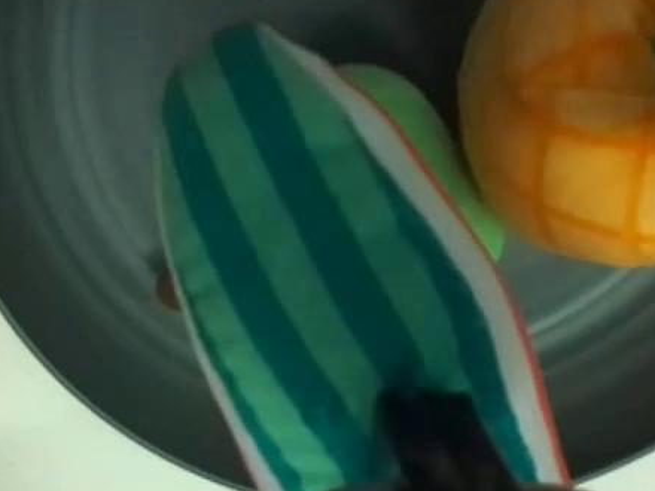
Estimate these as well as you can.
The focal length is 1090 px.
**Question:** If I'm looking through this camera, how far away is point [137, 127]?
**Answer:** 12 inches

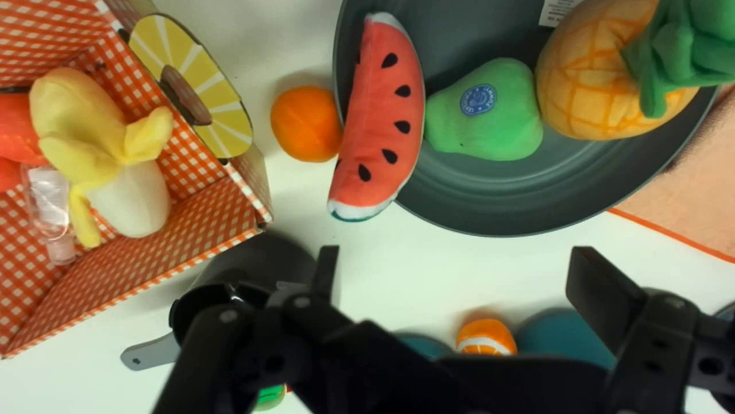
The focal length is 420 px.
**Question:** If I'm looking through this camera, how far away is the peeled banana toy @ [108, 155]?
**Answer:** 11 inches

